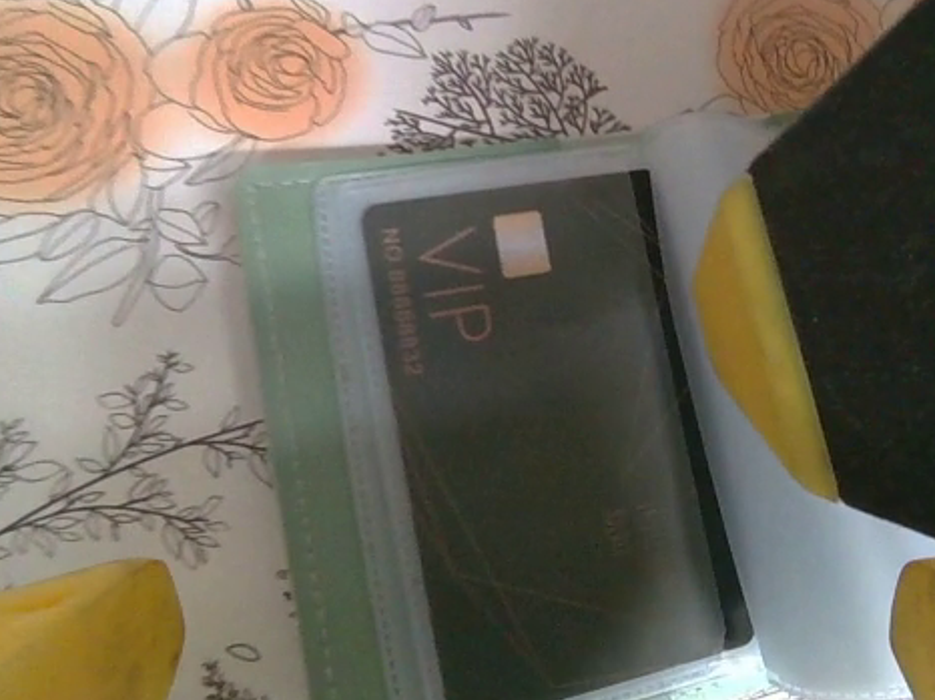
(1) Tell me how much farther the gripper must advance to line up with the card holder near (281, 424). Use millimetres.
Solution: Approximately 36 mm
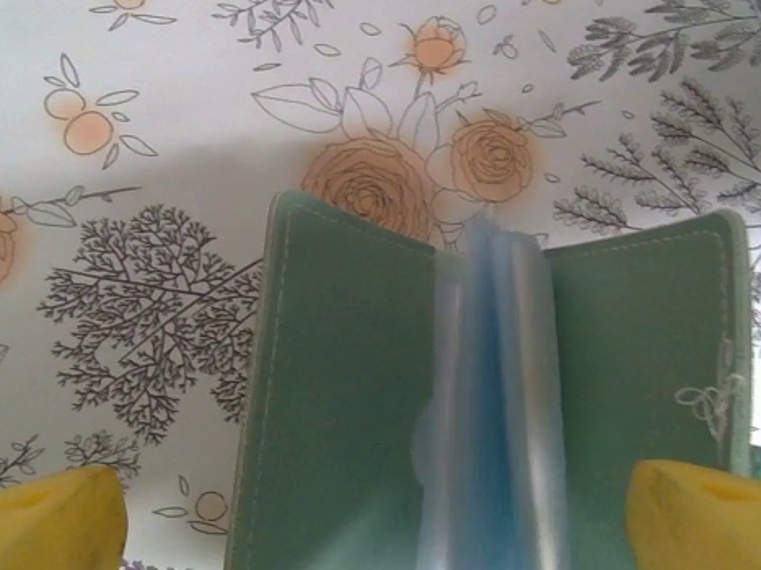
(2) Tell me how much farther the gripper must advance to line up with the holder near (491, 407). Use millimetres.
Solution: Approximately 32 mm
